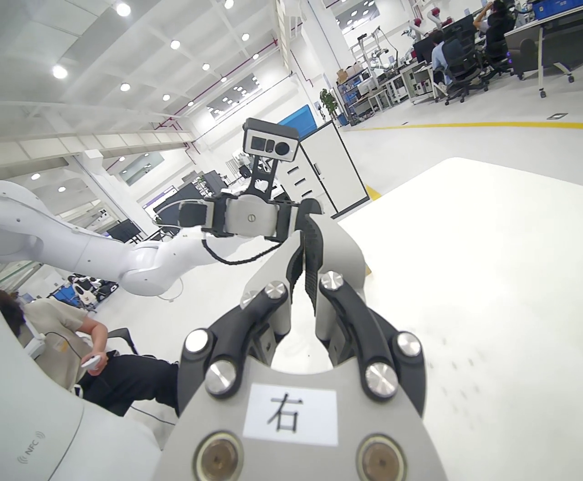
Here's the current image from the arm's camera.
1. Pixel [461, 130] and pixel [102, 182]: which is further from the camera? Use a full sentence.
Of pixel [461, 130] and pixel [102, 182], the more distant from the viewpoint is pixel [102, 182].
2. Which one is farther, camera-wise: pixel [301, 307] or pixel [181, 28]? Use a full sentence.
Checking pixel [301, 307] against pixel [181, 28], the farther from the camera turns out to be pixel [181, 28].
3. what is distance between pixel [279, 150] and pixel [461, 130]
Round it. Use a full sentence.
A string stretched from pixel [279, 150] to pixel [461, 130] would measure 3.0m.
4. Depth reading at pixel [279, 150]? Round it. Use a full sentence.
The depth of pixel [279, 150] is 0.3m.
5. Which is farther out, pixel [382, 159] or pixel [226, 304]? Use a full sentence.
When pixel [382, 159] and pixel [226, 304] are compared by camera distance, the farther is pixel [382, 159].
6. How distant is pixel [226, 304] from pixel [382, 159]? Round it. Use a full sentence.
Measured point to point, pixel [382, 159] and pixel [226, 304] are 2.8m apart.
7. How far is it from pixel [102, 182] over to pixel [181, 28]? Round it. Use a full sentence.
In the real scene, pixel [102, 182] and pixel [181, 28] are separated by 3.5m, point to point.
